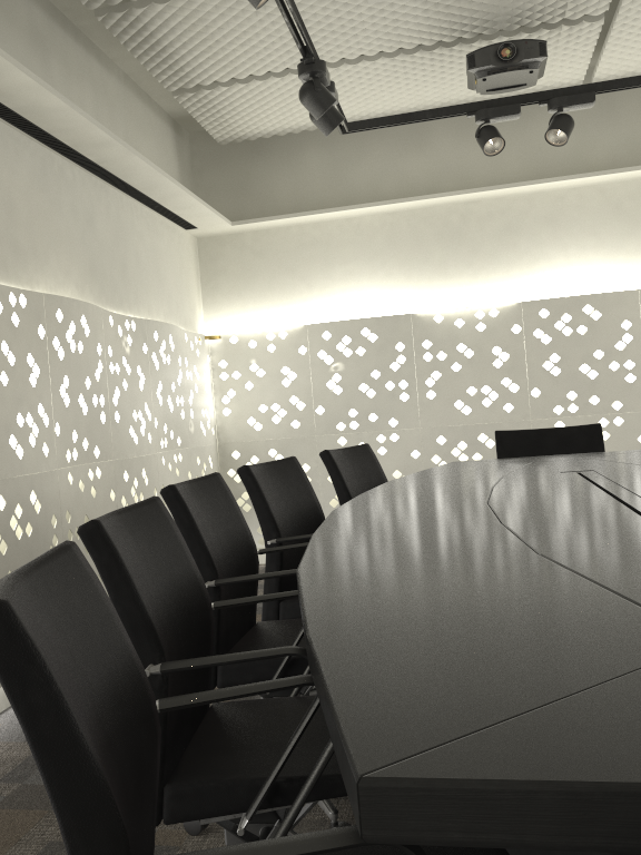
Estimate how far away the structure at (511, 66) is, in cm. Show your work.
Endpoints: (466, 69), (547, 57)
Real size ≈ 35.8 cm
Size in the image = √((547 − 466)² + (69 − 57)²) = 82 px
Focal length ≈ 990 px
Depth = focal length × real size / size in the image = 990 × 35.8 / 82 = 432.2 cm
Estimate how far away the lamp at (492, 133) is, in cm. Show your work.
Endpoints: (494, 107), (494, 156)
Real size ≈ 20.0 cm
Size in the image = 156 − 107 = 49 px
Depth = focal length × real size / size in the image = 990 × 20.0 / 49 = 404.1 cm
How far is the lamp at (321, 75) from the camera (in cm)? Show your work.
Endpoints: (302, 55), (337, 102)
Real size ≈ 19.9 cm
Size in the image = √((337 − 302)² + (102 − 55)²) = 59 px
Depth = focal length × real size / size in the image = 990 × 19.9 / 59 = 333.9 cm
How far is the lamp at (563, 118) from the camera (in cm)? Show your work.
Endpoints: (590, 93), (552, 146)
Real size ≈ 26.1 cm
Size in the image = √((590 − 552)² + (146 − 93)²) = 65 px
Depth = focal length × real size / size in the image = 990 × 26.1 / 65 = 397.5 cm
